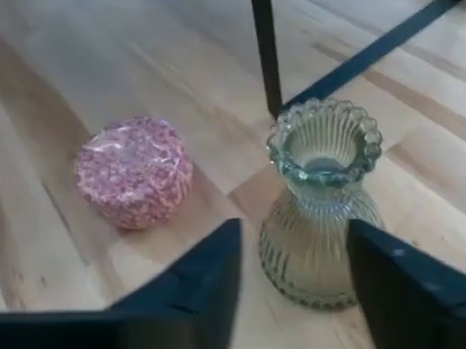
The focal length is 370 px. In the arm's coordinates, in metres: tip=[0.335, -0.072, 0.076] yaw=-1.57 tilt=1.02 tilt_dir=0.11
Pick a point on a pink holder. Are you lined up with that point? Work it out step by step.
Pink holder: at (133, 163)
Going straight down, the gripper lands at: (319, 317)
Offset right in the image ≈ -0.091 m
Offset up in the image ≈ 0.071 m
Image right, in the arm's axes = (cos(yaw), sin(yaw)) = (cos(-1.57), sin(-1.57)) = (0.001, -1.000)
Image up, in the arm's axes = (-sin(yaw), cos(yaw)) = (1.000, 0.001)
Move = offset right × image right + offset up × image up = -0.091 × (0.001, -1.000) + 0.071 × (1.000, 0.001) = (0.071, 0.091) m
Target = tip + move = (0.335, -0.072) + (0.071, 0.091) = (0.406, 0.019) m
Distance to move = √(0.071² + 0.091²) = 0.115 m
Lined up (within 0.02 m)? 0.115 ≥ 0.02, so no
